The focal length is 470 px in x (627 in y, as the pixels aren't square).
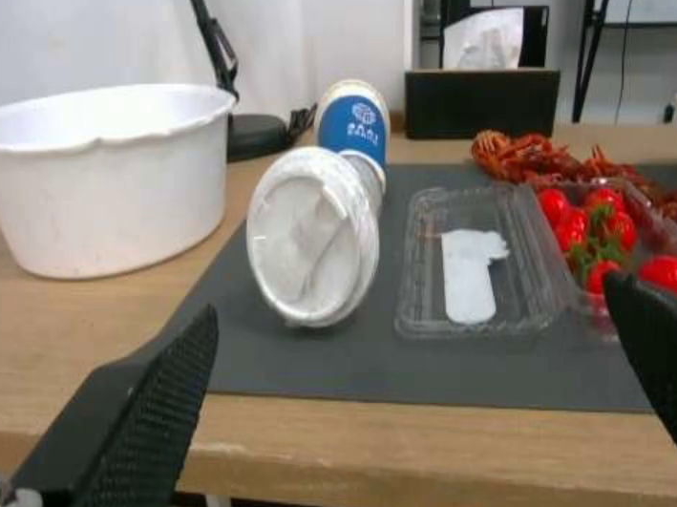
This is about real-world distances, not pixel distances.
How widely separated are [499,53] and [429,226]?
39.0 cm

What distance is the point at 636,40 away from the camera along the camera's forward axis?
249.6 cm

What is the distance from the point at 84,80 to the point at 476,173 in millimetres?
747

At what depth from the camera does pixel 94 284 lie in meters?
0.393

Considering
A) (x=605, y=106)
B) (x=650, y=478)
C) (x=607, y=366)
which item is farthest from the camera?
(x=605, y=106)

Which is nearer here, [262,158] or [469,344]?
[469,344]

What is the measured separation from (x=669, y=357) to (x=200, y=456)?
213 millimetres

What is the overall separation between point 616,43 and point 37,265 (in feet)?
9.581

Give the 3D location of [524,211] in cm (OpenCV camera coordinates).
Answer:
(15.8, -2.7, 38.6)

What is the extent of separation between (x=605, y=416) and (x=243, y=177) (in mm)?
475

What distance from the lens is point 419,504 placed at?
22.1 cm

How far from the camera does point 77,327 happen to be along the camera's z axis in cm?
34.1

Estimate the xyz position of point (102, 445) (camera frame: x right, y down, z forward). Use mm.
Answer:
(-36, 22, 73)

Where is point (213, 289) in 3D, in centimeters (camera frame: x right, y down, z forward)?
(-9.7, 2.1, 36.9)

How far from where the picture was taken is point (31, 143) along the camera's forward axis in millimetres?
479

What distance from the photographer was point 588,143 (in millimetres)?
673

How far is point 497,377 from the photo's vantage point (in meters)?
0.265

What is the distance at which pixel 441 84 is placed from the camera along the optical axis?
27.05 inches

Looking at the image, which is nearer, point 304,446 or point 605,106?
point 304,446

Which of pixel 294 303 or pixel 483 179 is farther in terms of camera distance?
pixel 483 179

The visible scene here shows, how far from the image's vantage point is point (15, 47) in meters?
0.908

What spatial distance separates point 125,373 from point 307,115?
2.426 feet

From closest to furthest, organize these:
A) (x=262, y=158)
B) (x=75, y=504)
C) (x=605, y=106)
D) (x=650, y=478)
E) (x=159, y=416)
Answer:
1. (x=75, y=504)
2. (x=159, y=416)
3. (x=650, y=478)
4. (x=262, y=158)
5. (x=605, y=106)
